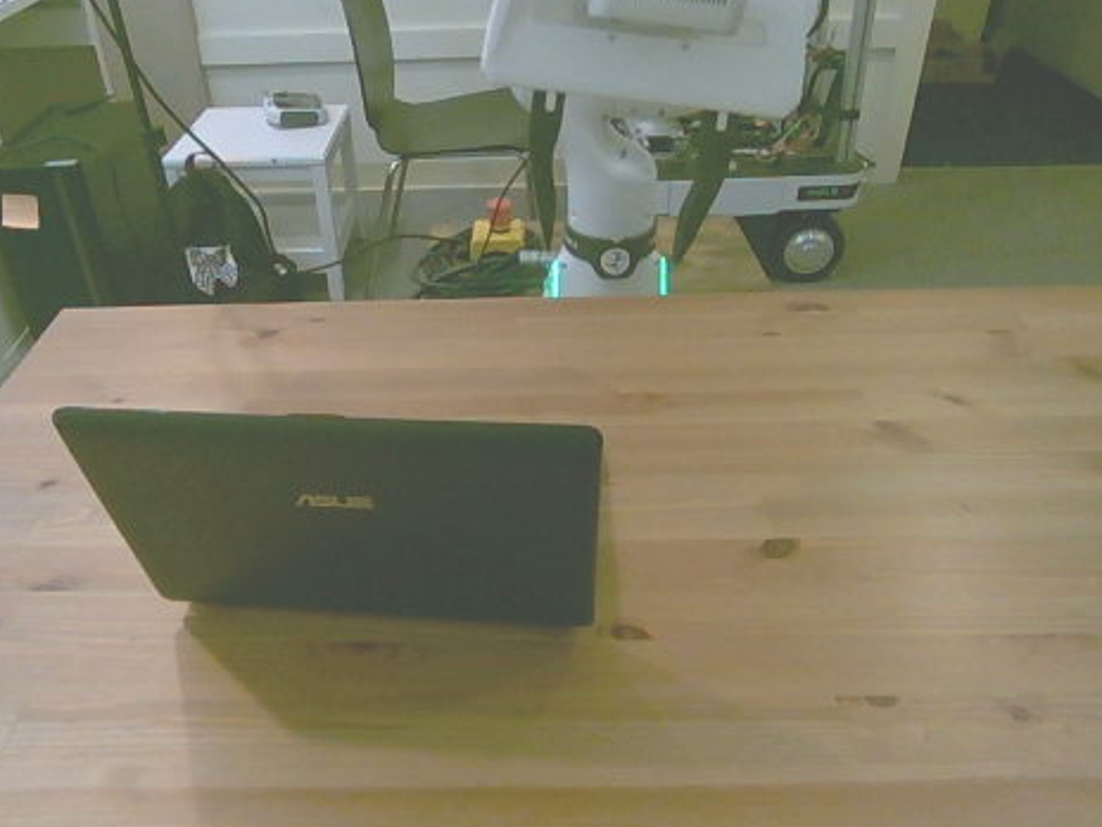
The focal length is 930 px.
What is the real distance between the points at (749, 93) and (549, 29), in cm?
13.0
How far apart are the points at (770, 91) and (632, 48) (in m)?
0.09
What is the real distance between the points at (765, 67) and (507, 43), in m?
0.16
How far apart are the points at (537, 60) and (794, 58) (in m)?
0.16
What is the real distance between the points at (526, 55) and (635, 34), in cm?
6.8
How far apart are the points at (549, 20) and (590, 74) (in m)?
0.04
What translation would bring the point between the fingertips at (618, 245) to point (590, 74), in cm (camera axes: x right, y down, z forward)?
-2.5, -9.9, -4.9
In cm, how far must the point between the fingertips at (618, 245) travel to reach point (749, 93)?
12.4
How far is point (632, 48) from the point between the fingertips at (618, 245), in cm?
12.6
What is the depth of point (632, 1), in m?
0.56
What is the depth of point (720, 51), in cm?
57.1
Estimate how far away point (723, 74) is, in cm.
57.5
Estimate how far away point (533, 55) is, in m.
0.57
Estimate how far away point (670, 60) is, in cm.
57.3
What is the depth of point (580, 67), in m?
0.57
